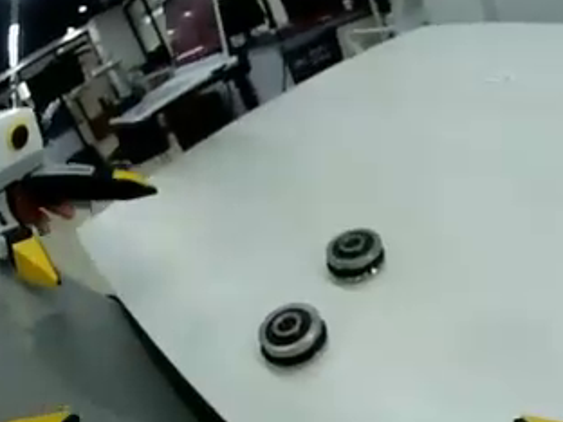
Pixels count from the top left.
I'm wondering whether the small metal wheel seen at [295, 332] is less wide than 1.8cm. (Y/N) N.
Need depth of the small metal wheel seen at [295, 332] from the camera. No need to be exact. About 23cm.
